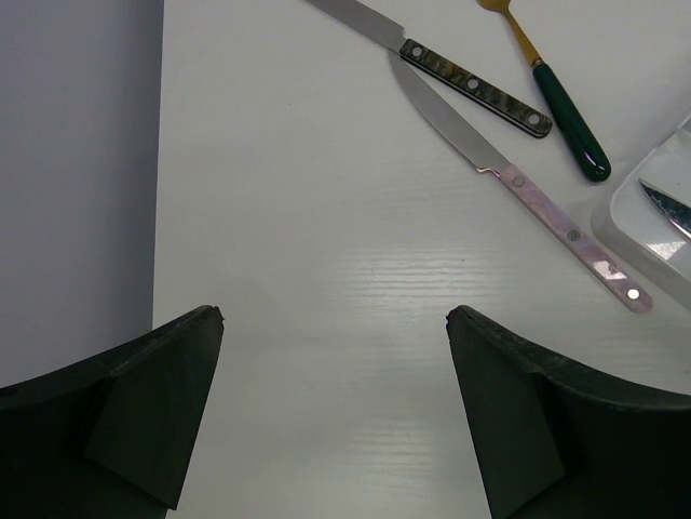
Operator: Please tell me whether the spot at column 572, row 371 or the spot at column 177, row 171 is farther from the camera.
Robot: spot at column 177, row 171
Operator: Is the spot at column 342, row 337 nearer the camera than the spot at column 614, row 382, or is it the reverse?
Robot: spot at column 614, row 382
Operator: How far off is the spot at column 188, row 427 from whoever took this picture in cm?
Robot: 12.1
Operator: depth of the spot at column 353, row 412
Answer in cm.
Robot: 27.9
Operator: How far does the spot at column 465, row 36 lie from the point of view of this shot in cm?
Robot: 28.7
